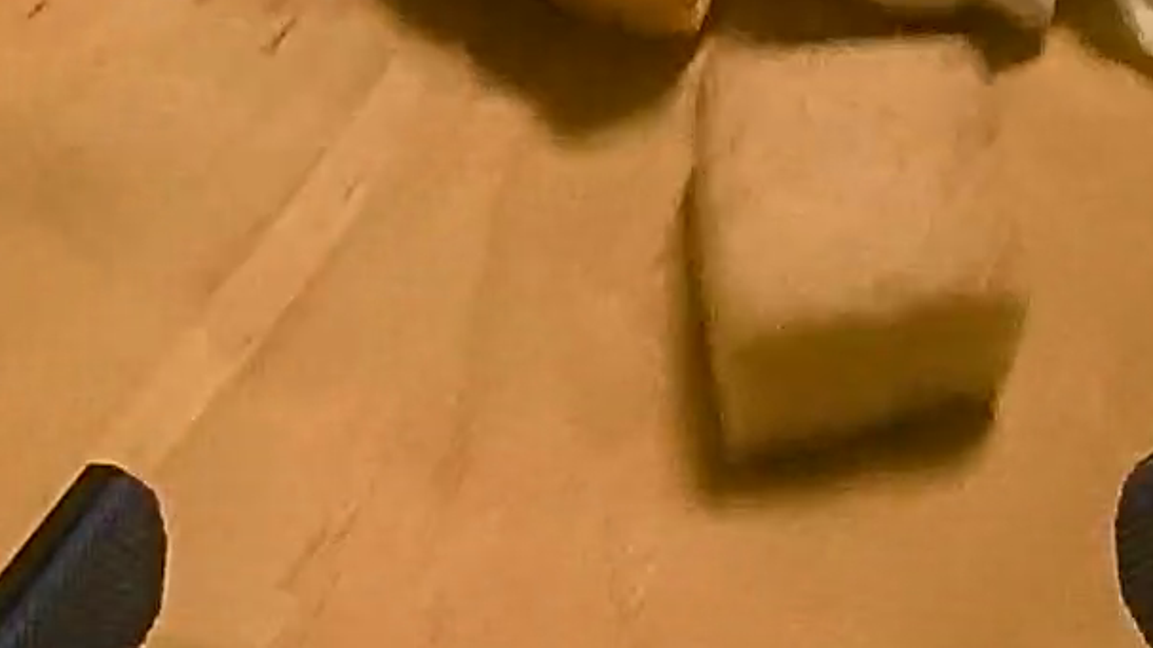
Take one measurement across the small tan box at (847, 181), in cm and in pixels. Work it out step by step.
Actual span: about 5.0 cm
Opposite edges: (835, 43), (871, 437)
Span in pixels = sqrt((871 - 835)^2 + (437 - 43)^2) = 396 px
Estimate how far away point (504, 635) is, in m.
0.13
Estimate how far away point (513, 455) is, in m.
0.14
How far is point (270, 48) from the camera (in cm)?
17.6
